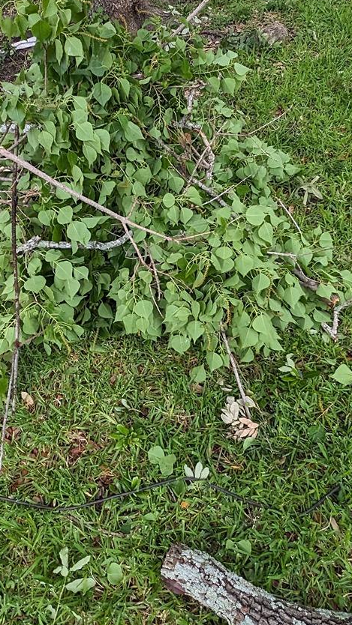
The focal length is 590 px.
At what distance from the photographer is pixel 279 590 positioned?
1.80 metres

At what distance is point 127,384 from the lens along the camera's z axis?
2.29 meters

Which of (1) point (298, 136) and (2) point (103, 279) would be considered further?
(1) point (298, 136)

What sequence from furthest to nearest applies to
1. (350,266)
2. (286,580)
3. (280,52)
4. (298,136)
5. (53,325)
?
(280,52) > (298,136) > (350,266) > (53,325) > (286,580)

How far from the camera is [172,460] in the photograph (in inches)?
80.5

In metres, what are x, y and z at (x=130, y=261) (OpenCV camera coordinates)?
(-0.18, -0.20, 2.31)

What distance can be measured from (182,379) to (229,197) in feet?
2.45

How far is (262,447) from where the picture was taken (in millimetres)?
2101

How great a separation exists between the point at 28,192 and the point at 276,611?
154cm

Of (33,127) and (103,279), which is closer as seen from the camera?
(33,127)

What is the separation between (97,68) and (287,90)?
1.84 meters

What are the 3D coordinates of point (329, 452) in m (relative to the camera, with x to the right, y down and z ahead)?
(0.51, 0.46, 2.08)

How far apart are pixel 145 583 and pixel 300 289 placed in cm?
111

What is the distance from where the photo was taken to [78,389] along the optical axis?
2288 millimetres

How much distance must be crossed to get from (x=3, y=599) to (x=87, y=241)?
3.69 ft

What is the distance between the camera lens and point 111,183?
6.74ft

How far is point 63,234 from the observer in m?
2.18

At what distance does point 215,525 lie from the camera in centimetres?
193

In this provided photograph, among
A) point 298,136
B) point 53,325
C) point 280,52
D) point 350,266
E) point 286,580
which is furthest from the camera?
point 280,52

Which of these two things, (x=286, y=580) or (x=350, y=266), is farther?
(x=350, y=266)

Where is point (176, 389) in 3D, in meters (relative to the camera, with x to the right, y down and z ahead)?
(0.00, 0.28, 2.27)

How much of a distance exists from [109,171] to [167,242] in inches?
13.3

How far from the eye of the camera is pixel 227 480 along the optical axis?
2021mm
